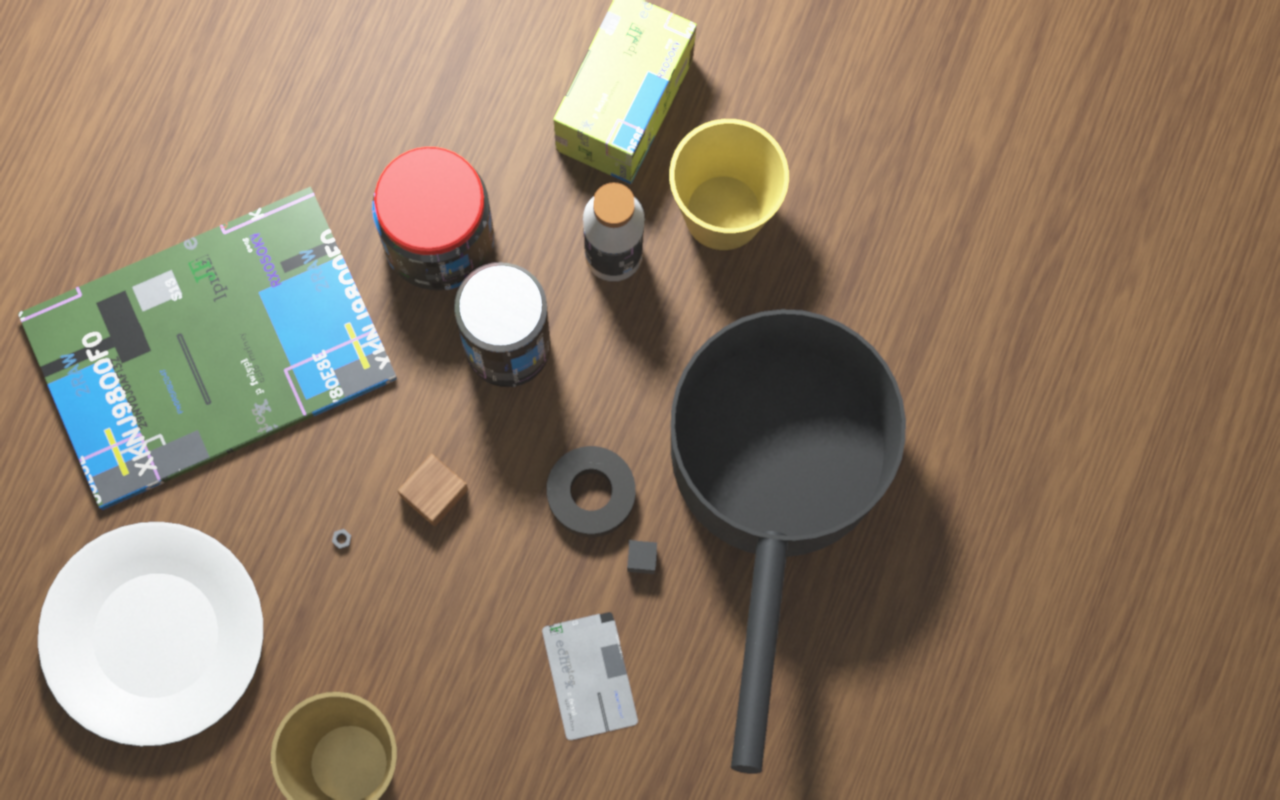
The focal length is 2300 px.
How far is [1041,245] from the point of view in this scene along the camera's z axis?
1.790 m

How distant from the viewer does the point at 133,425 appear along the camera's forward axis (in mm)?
1737

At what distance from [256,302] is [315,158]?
0.126 metres

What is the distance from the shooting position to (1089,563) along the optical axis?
1.735m

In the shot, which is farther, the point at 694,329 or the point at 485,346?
the point at 694,329

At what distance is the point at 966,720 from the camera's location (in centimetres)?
170.8

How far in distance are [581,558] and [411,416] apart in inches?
6.67

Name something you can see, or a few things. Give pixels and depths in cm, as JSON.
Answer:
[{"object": "can", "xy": [504, 324], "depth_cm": 164.4}, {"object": "plate", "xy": [150, 633], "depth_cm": 171.1}]

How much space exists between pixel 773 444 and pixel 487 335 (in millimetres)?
248

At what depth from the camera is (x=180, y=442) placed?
173.5 centimetres

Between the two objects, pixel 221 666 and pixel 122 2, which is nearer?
pixel 221 666

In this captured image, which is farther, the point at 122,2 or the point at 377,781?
the point at 122,2

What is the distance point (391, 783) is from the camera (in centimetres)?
169.3

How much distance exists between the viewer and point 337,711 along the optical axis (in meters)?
1.651

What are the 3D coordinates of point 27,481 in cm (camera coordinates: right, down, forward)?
(-46.2, 6.2, 173.9)

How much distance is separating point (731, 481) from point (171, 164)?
50.1cm

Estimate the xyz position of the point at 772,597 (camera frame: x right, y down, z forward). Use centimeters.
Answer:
(9.3, 13.9, 162.4)

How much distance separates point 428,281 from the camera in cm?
174.5
